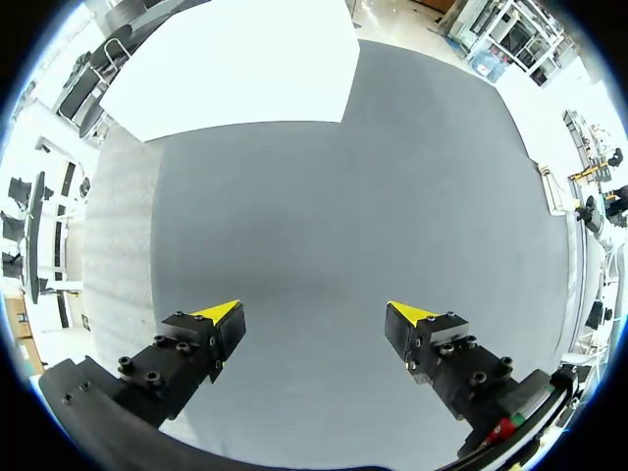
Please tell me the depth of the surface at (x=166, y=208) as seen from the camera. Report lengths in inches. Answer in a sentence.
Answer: The range from the camera to the surface at (x=166, y=208) is 10.4 inches.
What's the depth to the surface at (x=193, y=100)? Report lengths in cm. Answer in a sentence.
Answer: The surface at (x=193, y=100) appears at a camera distance of 20.4 centimeters.
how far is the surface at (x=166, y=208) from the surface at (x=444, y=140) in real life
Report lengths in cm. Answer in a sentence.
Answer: The Euclidean distance from the surface at (x=444, y=140) to the surface at (x=166, y=208) measures 49.5 centimeters.
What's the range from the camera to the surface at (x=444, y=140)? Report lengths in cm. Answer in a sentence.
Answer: The surface at (x=444, y=140) appears at a camera distance of 30.3 centimeters.
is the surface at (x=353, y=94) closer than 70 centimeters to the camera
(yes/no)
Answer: Yes
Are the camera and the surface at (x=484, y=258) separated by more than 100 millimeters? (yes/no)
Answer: Yes
